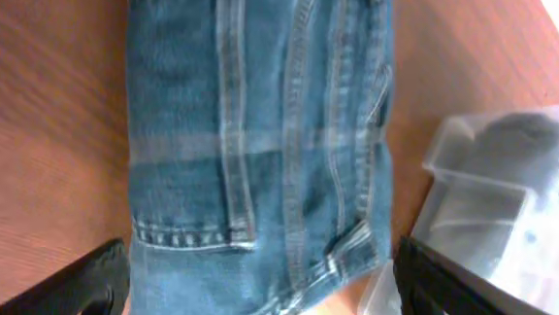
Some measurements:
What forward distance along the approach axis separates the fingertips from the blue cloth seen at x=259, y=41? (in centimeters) 10.9
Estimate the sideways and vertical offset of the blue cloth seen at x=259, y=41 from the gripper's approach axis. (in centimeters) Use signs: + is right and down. -0.2, -4.6
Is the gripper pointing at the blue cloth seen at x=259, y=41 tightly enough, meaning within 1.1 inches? no
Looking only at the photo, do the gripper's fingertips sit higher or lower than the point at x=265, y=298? higher
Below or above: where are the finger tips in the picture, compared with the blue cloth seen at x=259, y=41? below
